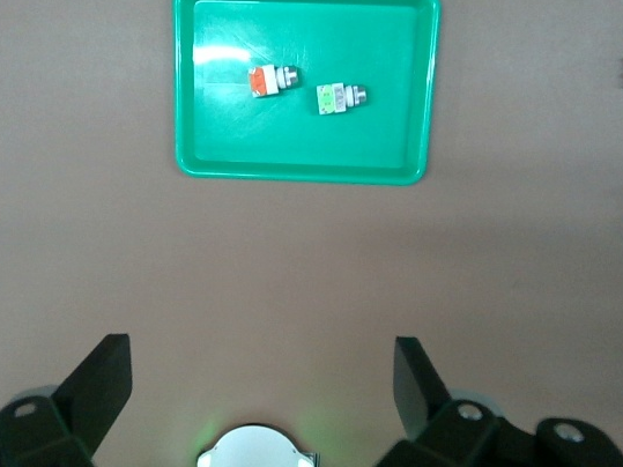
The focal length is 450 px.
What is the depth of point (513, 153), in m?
0.614
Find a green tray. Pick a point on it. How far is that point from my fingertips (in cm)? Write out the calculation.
Where the fingertips would meet: pixel (263, 363), depth ≈ 16.4 cm
Green tray: pixel (304, 172), depth ≈ 61.3 cm
Forward = object depth − fingertip depth = 61.3 − 16.4 = 44.9 cm
Right of the fingertips ≈ 2.8 cm
Down from the fingertips ≈ -9.2 cm
Total distance = √(forward² + right² + down²) = √(44.9² + 2.8² + (-9.2)²) = 45.9 cm
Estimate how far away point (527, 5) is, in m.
0.573
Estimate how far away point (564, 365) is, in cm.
67.7
